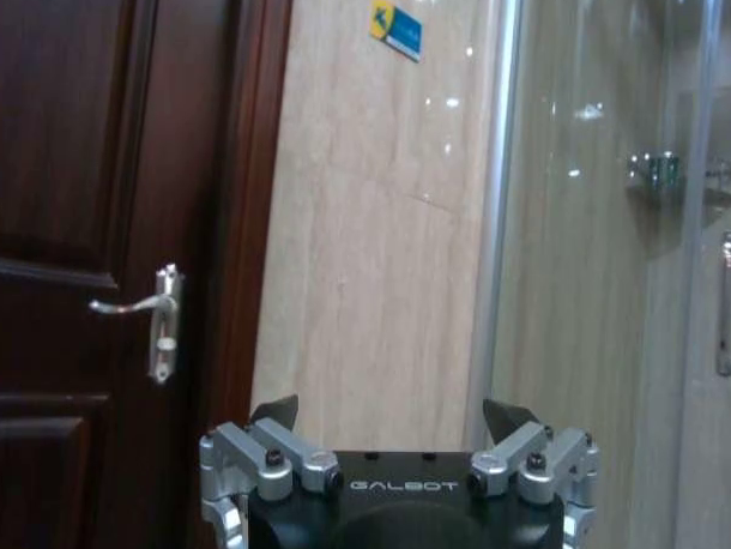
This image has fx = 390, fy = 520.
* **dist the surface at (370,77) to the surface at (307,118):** 0.15 metres
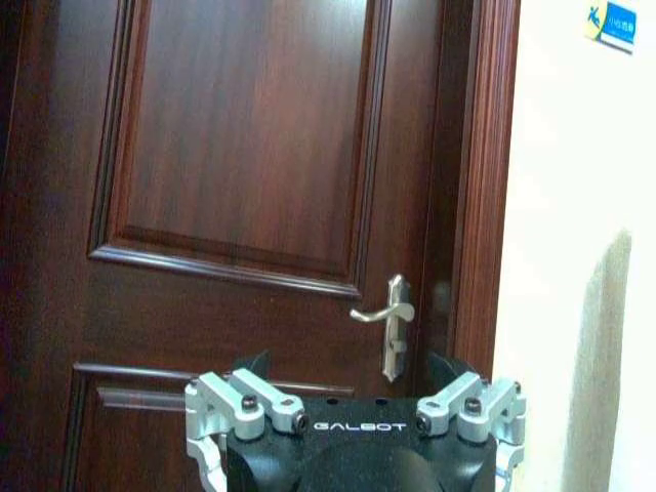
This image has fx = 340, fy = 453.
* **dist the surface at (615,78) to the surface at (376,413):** 0.76 metres
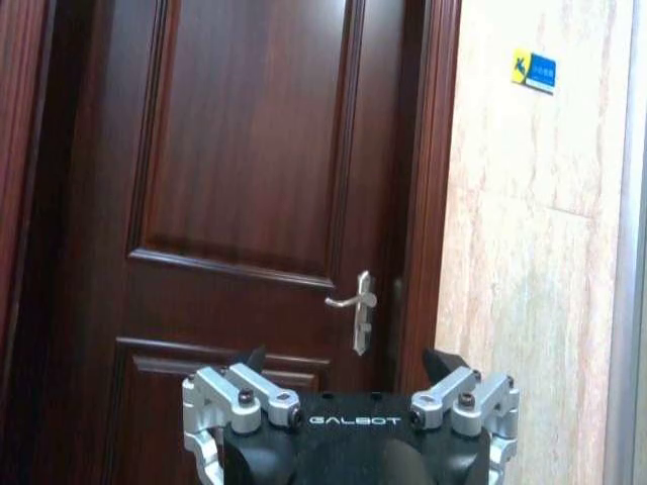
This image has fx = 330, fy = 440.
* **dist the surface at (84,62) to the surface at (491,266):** 0.89 metres
